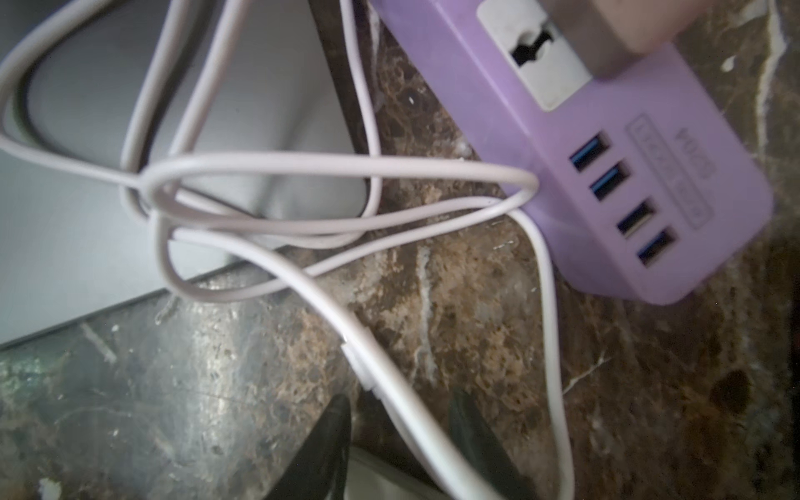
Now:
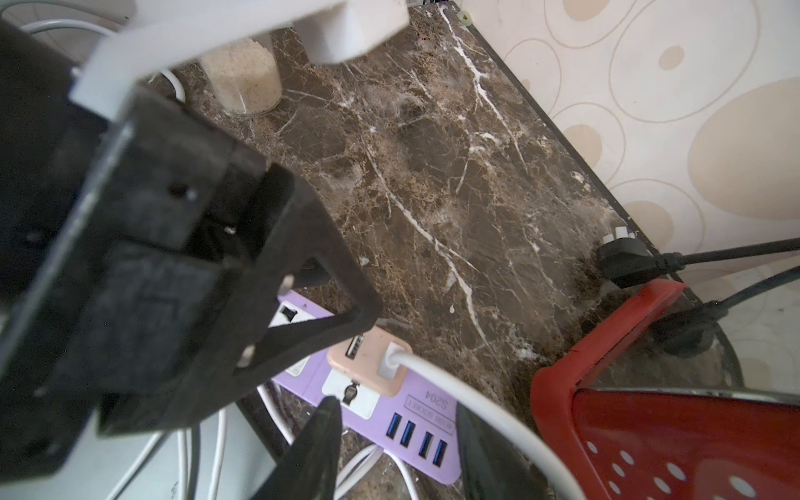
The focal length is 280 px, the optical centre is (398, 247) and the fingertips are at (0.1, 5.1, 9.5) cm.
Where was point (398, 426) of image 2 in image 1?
[598, 159]
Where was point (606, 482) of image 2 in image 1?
out of view
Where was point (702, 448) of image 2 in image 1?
out of view
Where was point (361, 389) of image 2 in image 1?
[556, 48]
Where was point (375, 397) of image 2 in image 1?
[578, 78]
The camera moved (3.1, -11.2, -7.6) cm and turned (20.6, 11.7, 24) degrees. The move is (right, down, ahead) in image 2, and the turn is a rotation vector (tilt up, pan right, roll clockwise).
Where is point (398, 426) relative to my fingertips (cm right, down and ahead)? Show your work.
Same point in image 1: (598, 159)
Lens distortion: small
Corrected for the turn = (598, 159) rotated by (-20.6, -11.7, -24) degrees = (488, 213)
Shift in y = 213 − 426 = -213 px
Pixels from centre = 213 − 247 = -34 px
Depth = (focal length × move down − pixels from centre × move ahead) / shift = (280 × (-11.2) − (-34) × (-7.6)) / (-213) = (-3136 − 258.4) / (-213) = -3394.4 / (-213) = 15.9 cm
Right of the camera ≈ 0.0 cm
Down from the camera ≈ 9.4 cm
Offset = (right, down, depth) − fingertips = (0.0, 9.4, 15.9) − (0.1, 5.1, 9.5) = (-0.1, 4.3, 6.4) cm
Between the fingers? no
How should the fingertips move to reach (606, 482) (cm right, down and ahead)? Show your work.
Same point in image 1: out of view, so can't triangulate
Estimated depth ≈ 16.4 cm
Right of the camera ≈ 12.2 cm
Down from the camera ≈ 12.9 cm
Offset = (right, down, depth) − fingertips = (12.2, 12.9, 16.4) − (0.1, 5.1, 9.5) = (12.1, 7.8, 6.9) cm
Between the fingers? no
